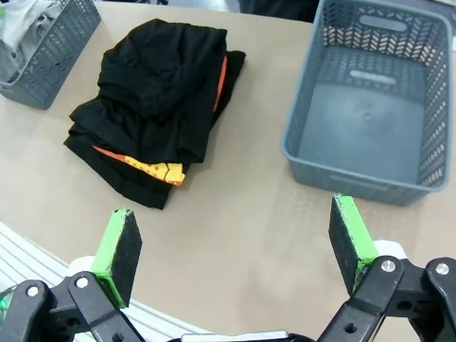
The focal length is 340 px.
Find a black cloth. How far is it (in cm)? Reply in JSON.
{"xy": [151, 114], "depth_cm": 49.6}
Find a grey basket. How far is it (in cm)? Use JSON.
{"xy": [368, 135], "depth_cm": 55.3}
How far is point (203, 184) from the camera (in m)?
0.560
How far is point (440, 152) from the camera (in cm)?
42.7
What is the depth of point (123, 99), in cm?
53.5
